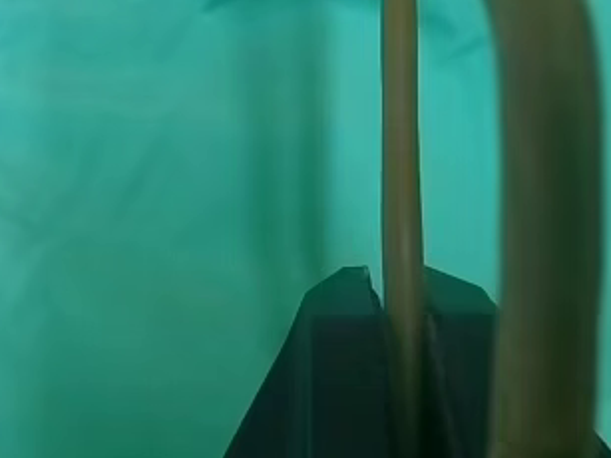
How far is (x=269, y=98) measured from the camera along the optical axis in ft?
0.497

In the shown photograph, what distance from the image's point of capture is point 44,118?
14.3cm

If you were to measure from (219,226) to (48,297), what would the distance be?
3.2 cm

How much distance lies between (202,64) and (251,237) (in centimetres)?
3.7

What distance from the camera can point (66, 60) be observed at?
0.149m

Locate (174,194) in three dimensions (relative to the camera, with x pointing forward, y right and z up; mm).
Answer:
(142, -23, 6)

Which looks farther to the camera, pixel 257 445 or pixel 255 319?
pixel 255 319

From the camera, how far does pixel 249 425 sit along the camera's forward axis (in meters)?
0.069

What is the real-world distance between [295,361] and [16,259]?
72 millimetres

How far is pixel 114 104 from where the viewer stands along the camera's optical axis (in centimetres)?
14.7

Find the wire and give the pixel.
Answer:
(403,142)

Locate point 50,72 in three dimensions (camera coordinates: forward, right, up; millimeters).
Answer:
(147, -48, 29)

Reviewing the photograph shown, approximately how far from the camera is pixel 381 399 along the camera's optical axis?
0.068 m

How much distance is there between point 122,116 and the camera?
14.6 centimetres

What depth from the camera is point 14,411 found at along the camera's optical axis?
0.389ft

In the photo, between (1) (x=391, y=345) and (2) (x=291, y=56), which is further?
(2) (x=291, y=56)
